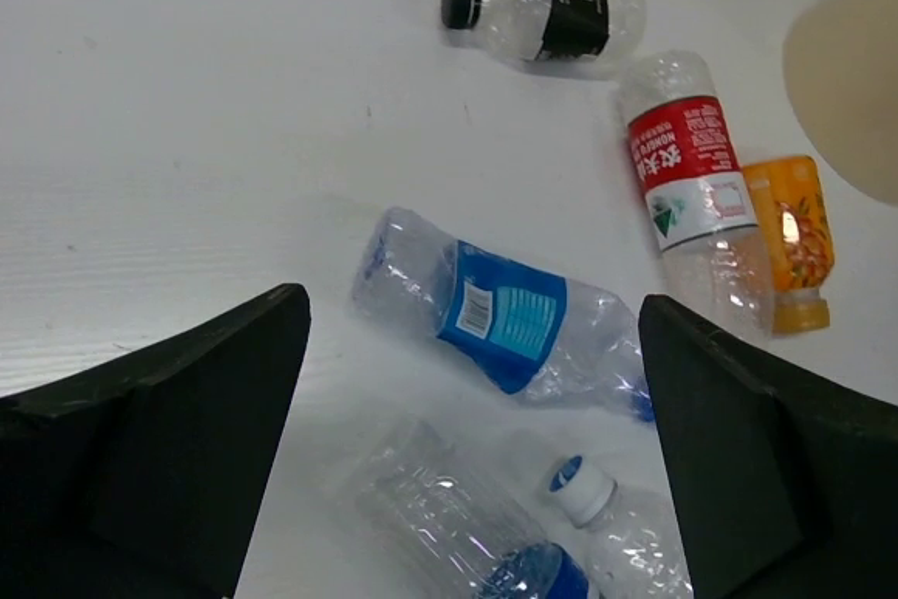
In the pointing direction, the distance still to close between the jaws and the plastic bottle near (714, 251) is 147 millimetres.
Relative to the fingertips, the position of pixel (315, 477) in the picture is lower.
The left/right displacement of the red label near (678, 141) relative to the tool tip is 120 millimetres right.
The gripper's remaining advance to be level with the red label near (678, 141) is 206 millimetres.
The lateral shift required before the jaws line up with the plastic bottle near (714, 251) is 139 millimetres right.
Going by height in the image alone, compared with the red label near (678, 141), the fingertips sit lower.
